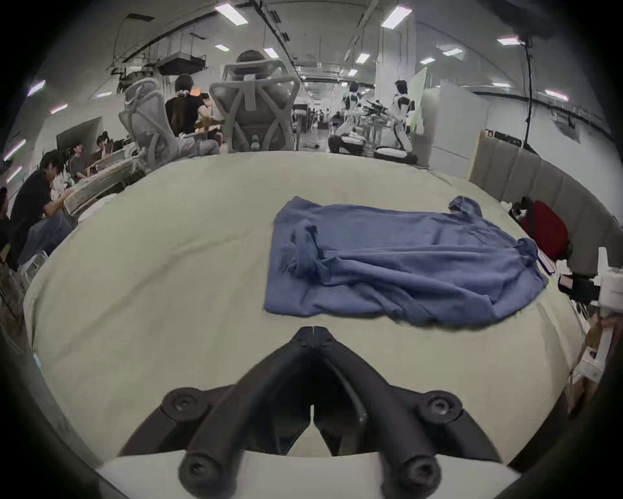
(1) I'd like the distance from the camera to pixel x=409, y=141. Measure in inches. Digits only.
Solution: 93.9
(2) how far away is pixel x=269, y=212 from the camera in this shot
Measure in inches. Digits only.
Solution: 13.6
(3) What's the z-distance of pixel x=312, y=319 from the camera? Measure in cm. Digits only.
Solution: 17.8
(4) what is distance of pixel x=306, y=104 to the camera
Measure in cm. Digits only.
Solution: 522.1
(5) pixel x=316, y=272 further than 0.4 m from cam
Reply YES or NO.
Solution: NO
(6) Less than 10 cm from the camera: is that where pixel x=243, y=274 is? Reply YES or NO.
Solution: NO
